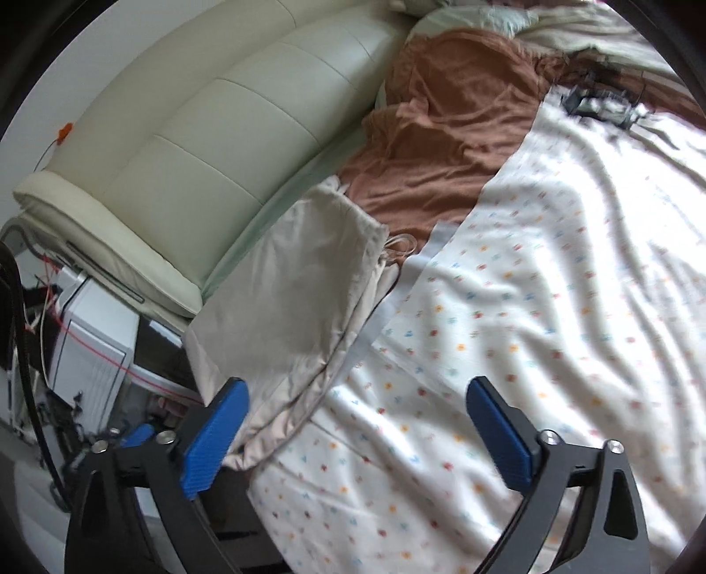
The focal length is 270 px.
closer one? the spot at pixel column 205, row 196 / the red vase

red vase not visible

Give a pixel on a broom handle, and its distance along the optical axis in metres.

not in this picture

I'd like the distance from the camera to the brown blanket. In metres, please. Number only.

0.41

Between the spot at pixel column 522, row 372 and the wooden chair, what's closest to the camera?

can't see any wooden chair

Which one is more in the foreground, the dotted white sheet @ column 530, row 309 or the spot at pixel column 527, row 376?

spot at pixel column 527, row 376

